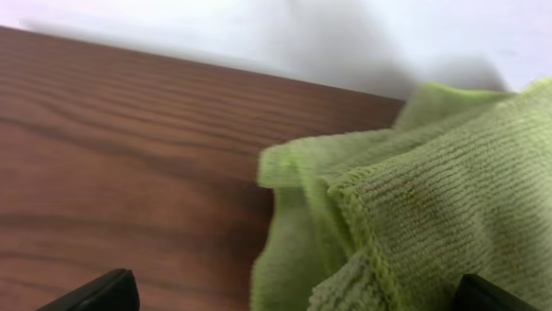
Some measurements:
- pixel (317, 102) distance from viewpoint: 232 millimeters
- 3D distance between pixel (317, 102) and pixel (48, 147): 180 millimeters
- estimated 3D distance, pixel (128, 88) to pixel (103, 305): 199 millimeters
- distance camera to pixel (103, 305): 81 millimeters
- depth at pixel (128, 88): 250 millimeters
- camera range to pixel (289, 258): 148 millimeters
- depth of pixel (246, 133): 225 millimeters
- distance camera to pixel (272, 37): 265 millimeters
